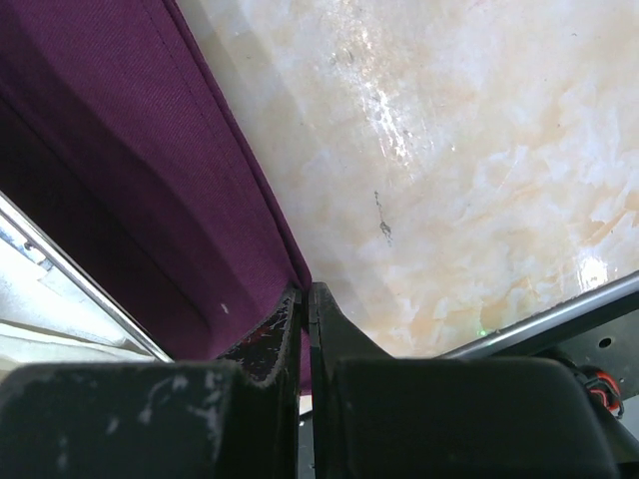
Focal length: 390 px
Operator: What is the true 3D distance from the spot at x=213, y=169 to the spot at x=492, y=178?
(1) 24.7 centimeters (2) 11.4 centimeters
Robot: 2
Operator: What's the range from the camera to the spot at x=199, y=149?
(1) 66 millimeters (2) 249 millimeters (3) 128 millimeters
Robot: 3
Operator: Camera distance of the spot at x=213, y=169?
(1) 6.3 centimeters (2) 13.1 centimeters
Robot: 2
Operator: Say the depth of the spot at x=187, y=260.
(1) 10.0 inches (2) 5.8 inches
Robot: 2
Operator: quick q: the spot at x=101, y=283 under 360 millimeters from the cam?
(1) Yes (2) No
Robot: 1
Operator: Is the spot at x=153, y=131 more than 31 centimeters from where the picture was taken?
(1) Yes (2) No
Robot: 2
